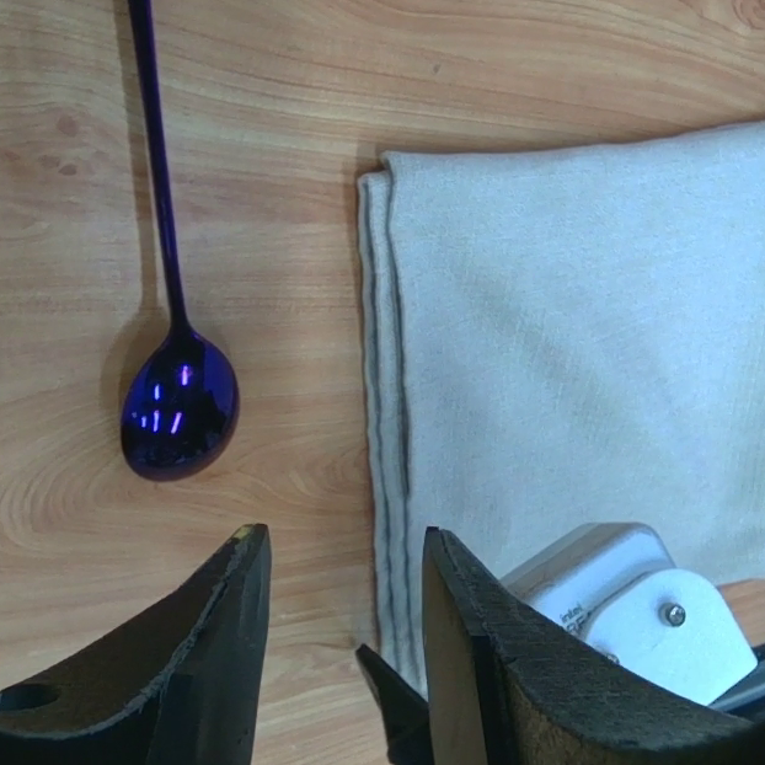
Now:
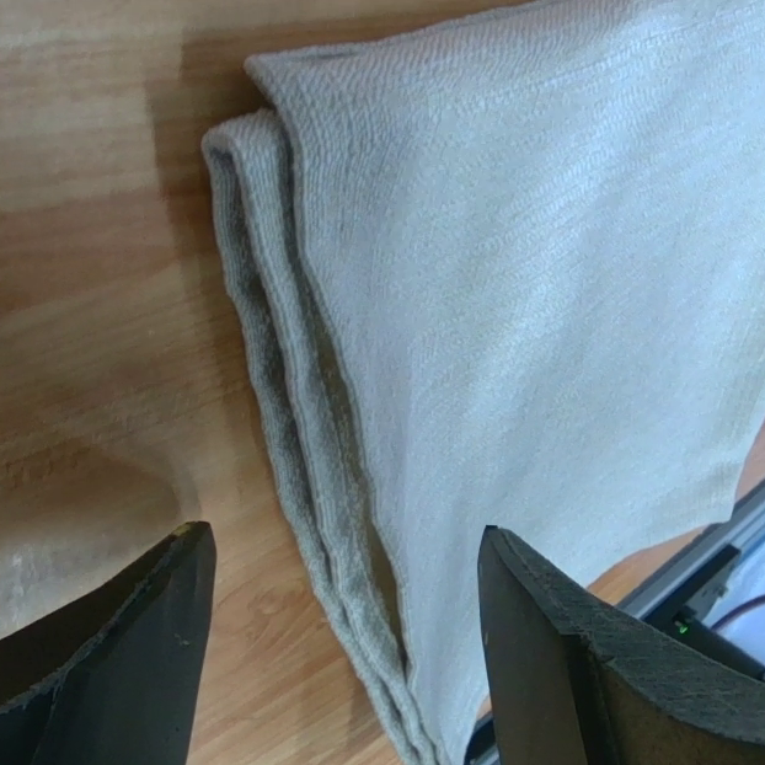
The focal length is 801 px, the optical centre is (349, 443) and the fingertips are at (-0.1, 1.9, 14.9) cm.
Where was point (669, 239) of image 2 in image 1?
[652, 316]
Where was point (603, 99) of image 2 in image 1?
[560, 197]
